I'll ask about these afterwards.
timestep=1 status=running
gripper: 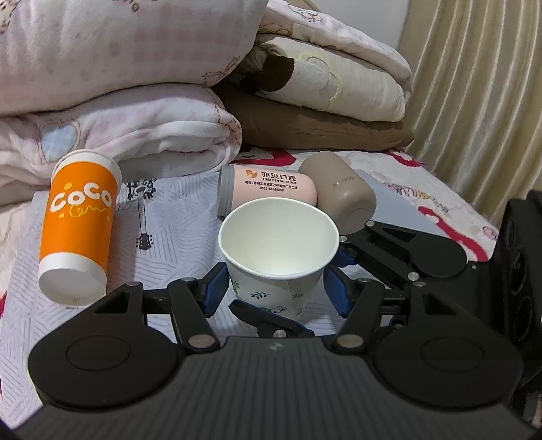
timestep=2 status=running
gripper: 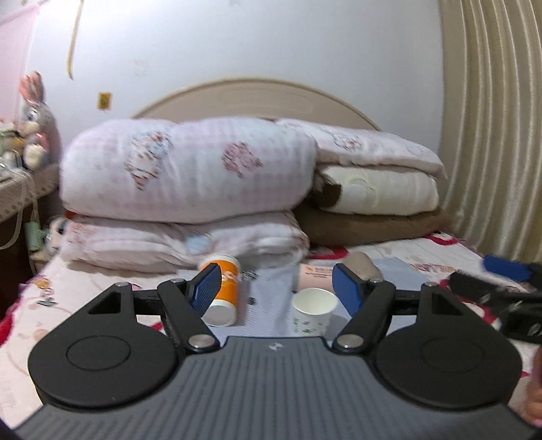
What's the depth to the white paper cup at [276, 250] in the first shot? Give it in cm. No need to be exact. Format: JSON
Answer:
{"answer_cm": 16}
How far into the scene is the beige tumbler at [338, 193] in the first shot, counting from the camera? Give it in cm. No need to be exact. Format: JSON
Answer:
{"answer_cm": 28}
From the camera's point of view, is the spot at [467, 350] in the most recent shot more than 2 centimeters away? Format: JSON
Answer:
{"answer": true}
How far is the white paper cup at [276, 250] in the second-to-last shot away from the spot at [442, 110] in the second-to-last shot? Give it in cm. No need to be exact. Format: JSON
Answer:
{"answer_cm": 117}
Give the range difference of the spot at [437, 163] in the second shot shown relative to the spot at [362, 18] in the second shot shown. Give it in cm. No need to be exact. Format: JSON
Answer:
{"answer_cm": -19}
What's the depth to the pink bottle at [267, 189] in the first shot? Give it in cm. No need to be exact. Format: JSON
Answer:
{"answer_cm": 27}
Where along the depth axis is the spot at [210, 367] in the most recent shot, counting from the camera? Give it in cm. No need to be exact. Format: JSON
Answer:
{"answer_cm": 5}
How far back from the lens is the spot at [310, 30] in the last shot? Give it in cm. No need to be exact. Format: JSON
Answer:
{"answer_cm": 97}
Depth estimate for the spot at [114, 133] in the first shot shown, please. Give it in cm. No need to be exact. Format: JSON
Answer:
{"answer_cm": 25}
